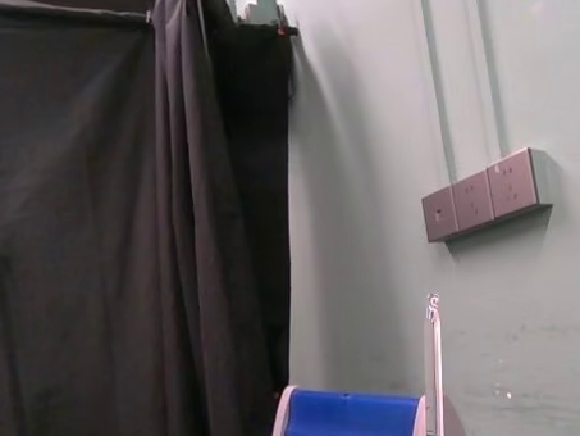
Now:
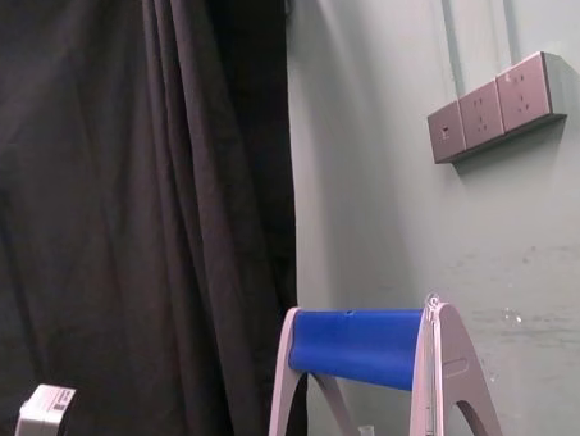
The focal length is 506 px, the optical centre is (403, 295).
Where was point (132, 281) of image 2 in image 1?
[125, 347]
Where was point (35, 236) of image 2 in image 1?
[32, 301]
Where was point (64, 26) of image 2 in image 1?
[80, 105]
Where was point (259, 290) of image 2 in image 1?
[253, 360]
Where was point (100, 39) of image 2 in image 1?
[113, 116]
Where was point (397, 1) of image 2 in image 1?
[394, 93]
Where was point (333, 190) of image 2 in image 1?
[328, 261]
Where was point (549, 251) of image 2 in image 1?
[538, 331]
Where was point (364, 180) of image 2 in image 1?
[359, 253]
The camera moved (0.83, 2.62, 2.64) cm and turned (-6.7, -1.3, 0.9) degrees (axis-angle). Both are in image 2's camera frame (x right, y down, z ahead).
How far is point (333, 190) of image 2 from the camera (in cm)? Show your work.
In image 1: (328, 261)
Lens distortion: small
With the camera's turn undone = (328, 261) rotated by (6.7, 1.3, -0.9) degrees = (338, 202)
Disparity in y = 202 − 190 = 12 px
Pixels from centre = 202 − 295 = -93 px
Depth = (focal length × move down − pixels from centre × move ahead) ÷ disparity = (506 × 2.62 − (-93) × 2.64) ÷ 12 = (1325.72 − (-245.52)) ÷ 12 = 1571.24 ÷ 12 = 130.9 cm
